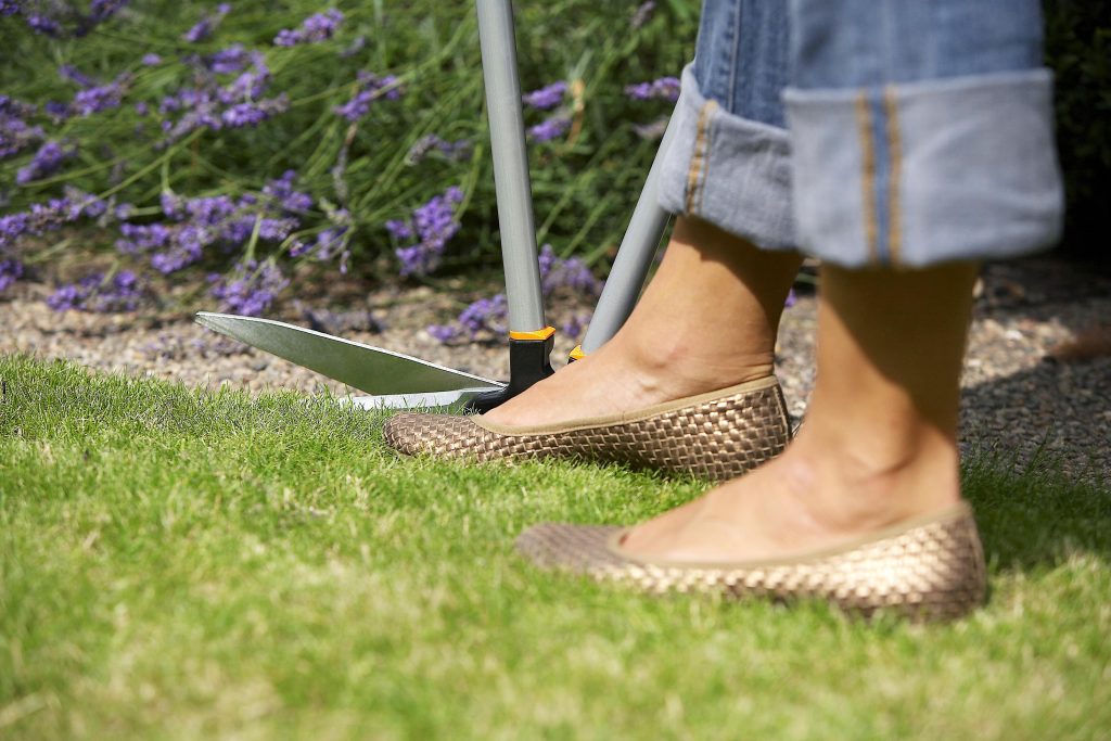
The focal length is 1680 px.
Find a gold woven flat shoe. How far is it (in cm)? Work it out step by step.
Location: (830, 575)
Edges: (516, 546), (983, 572)
Size in pixels = √((983 - 516)² + (572 - 546)²) = 468 px
Real size ≈ 23.9 cm
Depth = focal length · real size / size in pixels = 1680 · 23.9 / 468 = 85.8 cm
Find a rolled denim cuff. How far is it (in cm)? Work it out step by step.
Location: (927, 170)
Edges: (793, 179), (1056, 161)
Size in pixels = √((1056 - 793)² + (179 - 161)²) = 264 px
Real size ≈ 11.9 cm
Depth = focal length · real size / size in pixels = 1680 · 11.9 / 264 = 75.7 cm
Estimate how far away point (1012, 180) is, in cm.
75.2
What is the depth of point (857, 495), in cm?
85.7
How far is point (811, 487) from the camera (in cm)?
87.2
